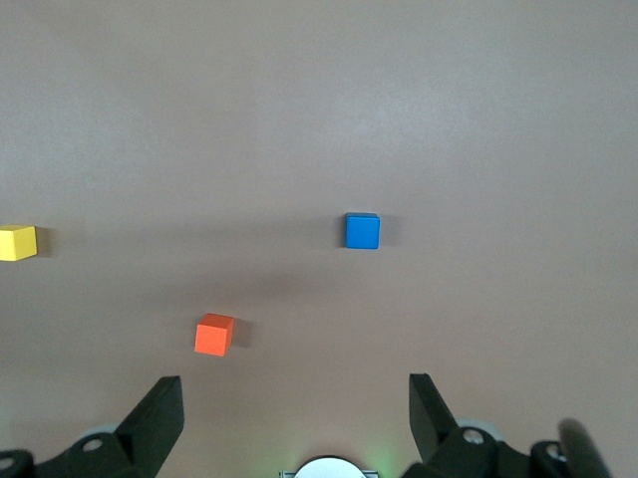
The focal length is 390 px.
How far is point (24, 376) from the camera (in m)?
0.709
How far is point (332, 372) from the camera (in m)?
0.685
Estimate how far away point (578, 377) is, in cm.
67.0
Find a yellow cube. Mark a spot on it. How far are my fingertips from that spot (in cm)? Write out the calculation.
Where the fingertips would meet: at (296, 380), depth ≈ 16.4 cm
Yellow cube: at (18, 246), depth ≈ 61.4 cm
Ahead = object depth − fingertip depth = 61.4 − 16.4 = 45.0 cm
Right of the fingertips ≈ -47.6 cm
Down from the fingertips ≈ -5.0 cm
Straight-line distance = √(ahead² + right² + down²) = √(45.0² + (-47.6)² + (-5.0)²) = 65.7 cm
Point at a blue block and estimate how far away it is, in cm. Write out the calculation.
Location: (362, 224)
Edge pixels: (362, 213), (362, 248)
Size in the image = 248 − 213 = 35 px
Actual size ≈ 5.3 cm
Distance from the camera = focal length × actual size ÷ size in the image = 390 × 5.3 ÷ 35 = 59.1 cm
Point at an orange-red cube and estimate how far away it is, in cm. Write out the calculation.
Location: (213, 338)
Edge pixels: (210, 353), (217, 315)
Size in the image = √((217 − 210)² + (353 − 315)²) = 39 px
Actual size ≈ 6.3 cm
Distance from the camera = focal length × actual size ÷ size in the image = 390 × 6.3 ÷ 39 = 63.0 cm
